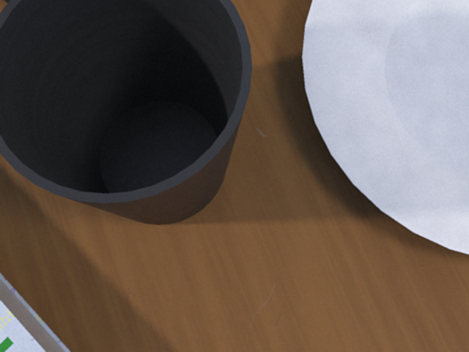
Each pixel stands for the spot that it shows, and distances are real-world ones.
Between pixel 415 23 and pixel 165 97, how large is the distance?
0.411 ft

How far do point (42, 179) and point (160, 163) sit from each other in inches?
4.07

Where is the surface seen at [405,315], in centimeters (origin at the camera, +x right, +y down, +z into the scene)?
(7.4, 6.0, 28.0)

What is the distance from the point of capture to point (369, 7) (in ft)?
1.01

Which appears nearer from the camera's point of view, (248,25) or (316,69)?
(316,69)

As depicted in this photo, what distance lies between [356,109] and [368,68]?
0.078ft

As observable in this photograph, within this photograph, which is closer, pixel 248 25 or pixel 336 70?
pixel 336 70

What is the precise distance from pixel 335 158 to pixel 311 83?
3.6 cm

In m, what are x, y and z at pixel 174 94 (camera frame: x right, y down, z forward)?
(-0.028, -0.037, 0.300)

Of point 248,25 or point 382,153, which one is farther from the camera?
point 248,25

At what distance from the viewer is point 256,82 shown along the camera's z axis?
31.2cm

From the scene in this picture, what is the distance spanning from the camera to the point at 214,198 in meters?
0.30

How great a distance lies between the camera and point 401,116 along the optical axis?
0.30 m

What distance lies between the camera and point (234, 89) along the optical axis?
23.0 cm

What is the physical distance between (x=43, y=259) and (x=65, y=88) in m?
0.08

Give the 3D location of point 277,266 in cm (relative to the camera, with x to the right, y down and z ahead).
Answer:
(1.9, 4.0, 28.8)

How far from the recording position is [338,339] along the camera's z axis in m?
0.28

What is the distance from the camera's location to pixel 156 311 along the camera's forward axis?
285mm

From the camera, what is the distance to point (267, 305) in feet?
0.93

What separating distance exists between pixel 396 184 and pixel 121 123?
0.13 metres

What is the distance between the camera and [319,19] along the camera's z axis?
0.978ft
